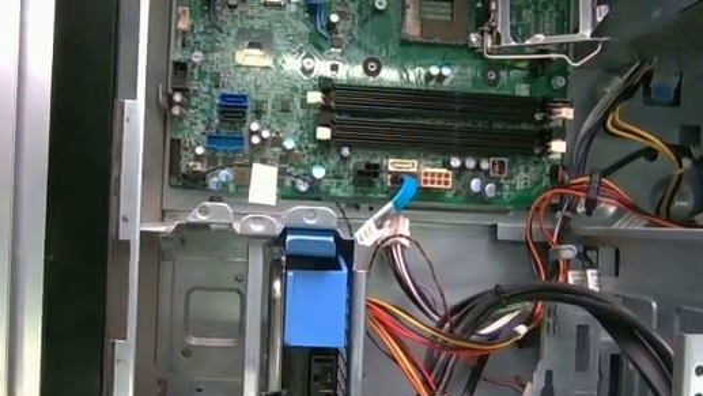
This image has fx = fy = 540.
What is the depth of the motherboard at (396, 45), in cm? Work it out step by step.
Real span: about 23.3 cm
Edges: (172, 40), (558, 50)
Span in pixels = sqrt((558 - 172)^2 + (50 - 40)^2) = 386 px
Distance = focal length * real span / span in pixels = 540 * 23.3 / 386 = 32.6 cm
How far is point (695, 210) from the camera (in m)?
0.346
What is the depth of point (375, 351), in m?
0.341
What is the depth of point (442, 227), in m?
0.343
